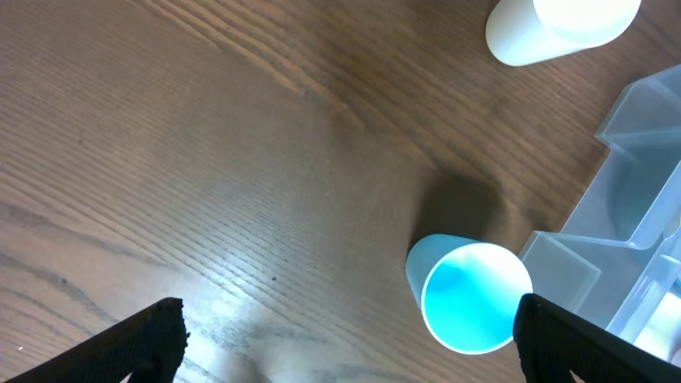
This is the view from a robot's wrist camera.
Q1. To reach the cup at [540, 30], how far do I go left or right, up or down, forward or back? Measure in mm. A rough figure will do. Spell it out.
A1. right one hundred thirty millimetres / up sixty-eight millimetres / forward one hundred seventy-eight millimetres

